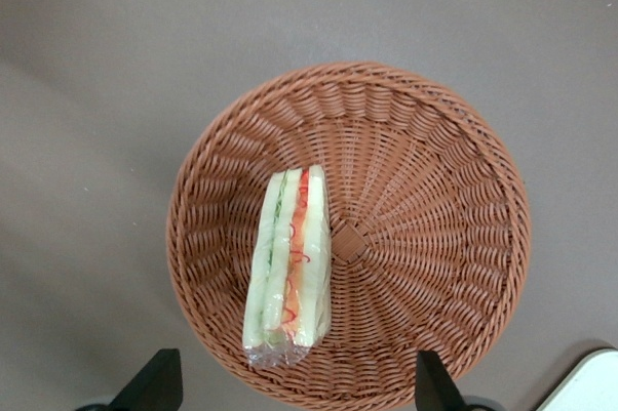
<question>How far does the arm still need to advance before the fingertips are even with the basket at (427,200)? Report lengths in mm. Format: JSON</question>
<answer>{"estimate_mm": 194}</answer>
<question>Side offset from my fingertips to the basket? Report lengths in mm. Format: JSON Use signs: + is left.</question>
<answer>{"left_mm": -97}</answer>
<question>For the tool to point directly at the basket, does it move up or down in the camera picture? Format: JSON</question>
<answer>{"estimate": "up"}</answer>
